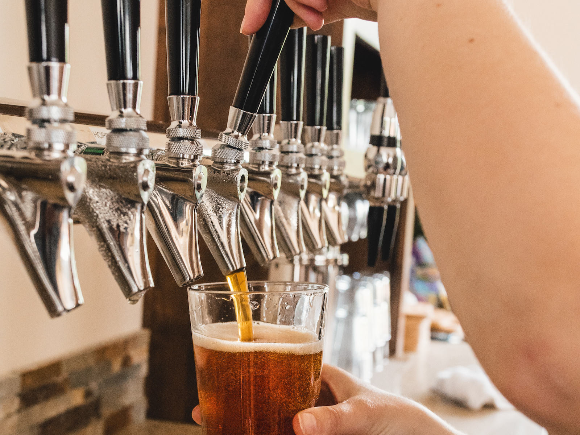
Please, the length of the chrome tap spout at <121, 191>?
Roughly 0.158 meters

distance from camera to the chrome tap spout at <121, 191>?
Roughly 0.643 meters

